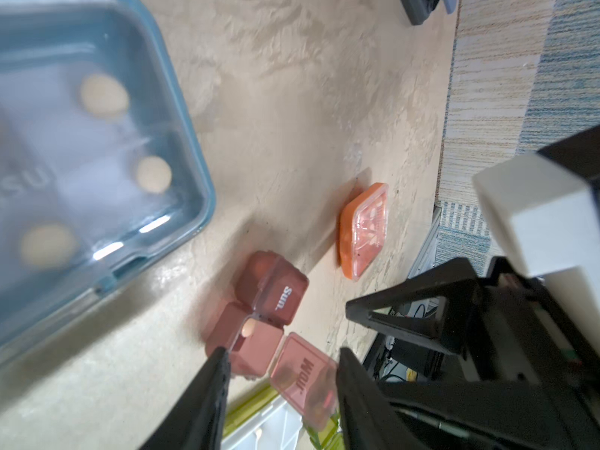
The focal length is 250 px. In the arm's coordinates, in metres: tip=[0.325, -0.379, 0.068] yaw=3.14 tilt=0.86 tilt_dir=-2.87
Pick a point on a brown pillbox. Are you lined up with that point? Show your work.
Brown pillbox: pixel (268, 296)
Going straight down, the gripper lands at: (234, 324)
Error right in the picture ≈ 0.019 m
Error up in the picture ≈ 0.006 m
Picture right, in the arm's axes = (cos(yaw), sin(yaw)) = (cos(3.14), sin(3.14)) = (-1.000, 0.002)
Picture up, in the arm's axes = (-sin(yaw), cos(yaw)) = (-0.002, -1.000)
Move = error right × picture right + error up × picture up = 0.019 × (-1.000, 0.002) + 0.006 × (-0.002, -1.000) = (-0.019, -0.006) m
Target = tip + move = (0.325, -0.379) + (-0.019, -0.006) = (0.306, -0.385) m
Distance to move = √((-0.019)² + (-0.006)²) = 0.01992 m
Lined up (within 0.02 m)? 0.01992 < 0.02, so yes
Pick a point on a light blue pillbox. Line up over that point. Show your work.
Light blue pillbox: pixel (54, 156)
Going straight down, the gripper lands at: (234, 324)
Error right in the picture ≈ -0.048 m
Error up in the picture ≈ 0.071 m
Picture right, in the arm's axes = (cos(yaw), sin(yaw)) = (cos(3.14), sin(3.14)) = (-1.000, 0.002)
Picture up, in the arm's axes = (-sin(yaw), cos(yaw)) = (-0.002, -1.000)
Move = error right × picture right + error up × picture up = -0.048 × (-1.000, 0.002) + 0.071 × (-0.002, -1.000) = (0.048, -0.071) m
Target = tip + move = (0.325, -0.379) + (0.048, -0.071) = (0.373, -0.450) m
Distance to move = √(0.048² + (-0.071)²) = 0.086 m
Lined up to begin with (within 0.02 m)? 0.086 ≥ 0.02, so no
